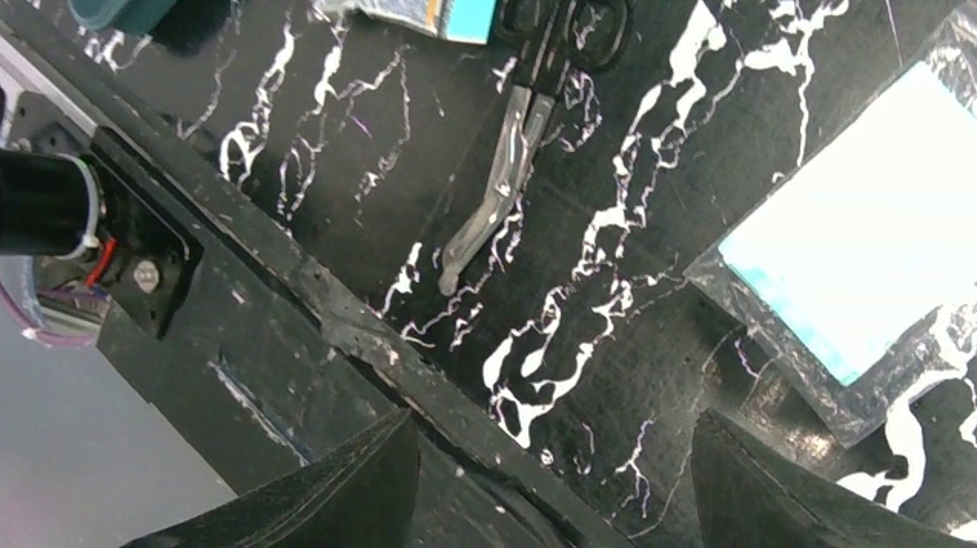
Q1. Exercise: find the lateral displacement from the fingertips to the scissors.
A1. 0.1 cm to the left

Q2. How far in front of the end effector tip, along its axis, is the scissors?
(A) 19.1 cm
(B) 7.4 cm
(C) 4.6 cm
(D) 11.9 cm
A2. (A)

